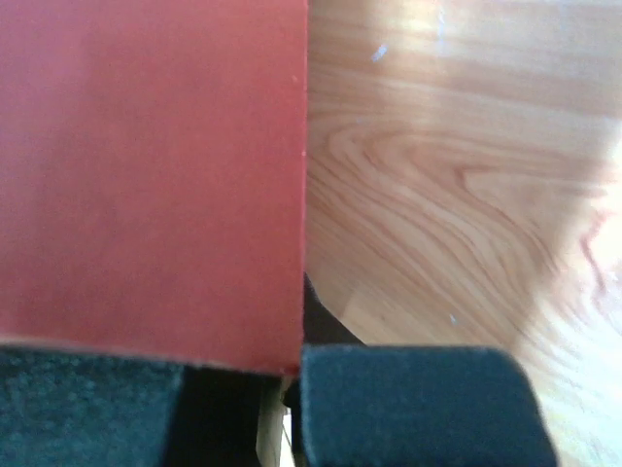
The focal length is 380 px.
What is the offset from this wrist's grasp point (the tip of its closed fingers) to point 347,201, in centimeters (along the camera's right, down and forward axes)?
(2.2, -3.1, 0.1)

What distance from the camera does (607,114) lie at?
0.10 m

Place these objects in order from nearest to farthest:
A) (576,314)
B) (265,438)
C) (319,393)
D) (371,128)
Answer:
(319,393), (265,438), (576,314), (371,128)

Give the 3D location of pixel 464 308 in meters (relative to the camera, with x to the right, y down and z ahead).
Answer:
(0.052, 0.026, 0.125)

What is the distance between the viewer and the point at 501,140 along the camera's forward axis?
0.12 meters

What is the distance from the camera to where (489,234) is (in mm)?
121

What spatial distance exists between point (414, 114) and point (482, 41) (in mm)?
31

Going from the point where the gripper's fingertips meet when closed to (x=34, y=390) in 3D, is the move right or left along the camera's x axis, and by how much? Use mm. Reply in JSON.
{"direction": "left", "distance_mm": 16}

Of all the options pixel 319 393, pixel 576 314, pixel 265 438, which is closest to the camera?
pixel 319 393

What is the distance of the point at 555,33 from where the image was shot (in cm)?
11.2

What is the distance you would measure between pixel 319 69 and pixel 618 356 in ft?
0.46

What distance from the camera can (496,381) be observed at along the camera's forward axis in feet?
0.10

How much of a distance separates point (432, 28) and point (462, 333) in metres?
0.11

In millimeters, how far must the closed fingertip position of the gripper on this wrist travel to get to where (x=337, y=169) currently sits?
48

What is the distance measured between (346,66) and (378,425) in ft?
0.48

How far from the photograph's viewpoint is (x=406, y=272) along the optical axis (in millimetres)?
136

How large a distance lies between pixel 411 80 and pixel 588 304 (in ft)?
0.30

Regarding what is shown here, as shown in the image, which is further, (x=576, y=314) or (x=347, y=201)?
(x=347, y=201)

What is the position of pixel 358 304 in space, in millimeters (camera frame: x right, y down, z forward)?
(19, 28, 147)

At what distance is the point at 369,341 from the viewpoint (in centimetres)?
14.4

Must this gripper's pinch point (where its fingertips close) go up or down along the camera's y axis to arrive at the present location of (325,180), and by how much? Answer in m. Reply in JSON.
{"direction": "up", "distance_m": 0.040}

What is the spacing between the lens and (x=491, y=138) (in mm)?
121

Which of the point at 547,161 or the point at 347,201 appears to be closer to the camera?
the point at 547,161

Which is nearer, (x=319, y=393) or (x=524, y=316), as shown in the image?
(x=319, y=393)

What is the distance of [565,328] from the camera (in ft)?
0.36

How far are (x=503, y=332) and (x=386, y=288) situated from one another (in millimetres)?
41

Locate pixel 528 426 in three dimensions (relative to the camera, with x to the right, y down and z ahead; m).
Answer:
(0.017, 0.015, 0.029)
